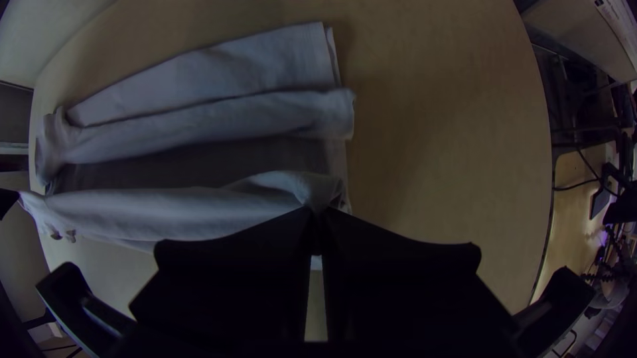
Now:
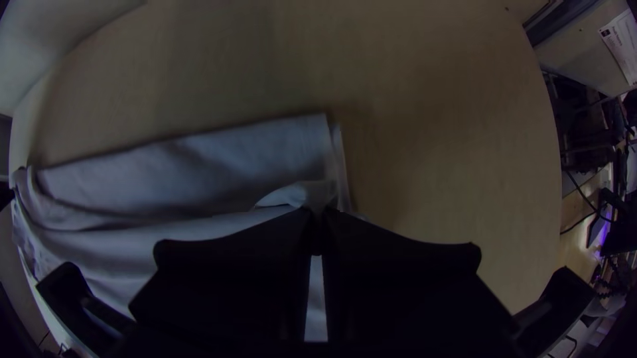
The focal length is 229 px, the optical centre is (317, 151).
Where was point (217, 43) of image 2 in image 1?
out of view
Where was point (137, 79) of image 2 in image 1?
[180, 13]
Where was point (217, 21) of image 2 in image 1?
out of view
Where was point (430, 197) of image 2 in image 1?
[410, 84]
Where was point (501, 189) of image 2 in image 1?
[478, 93]
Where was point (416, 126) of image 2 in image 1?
[395, 34]
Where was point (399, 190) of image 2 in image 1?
[383, 76]
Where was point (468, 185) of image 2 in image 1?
[444, 82]
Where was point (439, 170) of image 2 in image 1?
[417, 66]
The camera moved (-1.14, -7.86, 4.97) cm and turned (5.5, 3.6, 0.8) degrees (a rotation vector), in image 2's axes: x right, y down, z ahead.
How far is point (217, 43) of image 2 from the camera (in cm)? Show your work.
Same point in image 1: out of view, so can't triangulate
Depth ≈ 16.5 cm
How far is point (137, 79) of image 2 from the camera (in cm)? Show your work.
Same point in image 1: (180, 13)
Lens distortion: too large to triangulate
Depth ≈ 16.0 cm
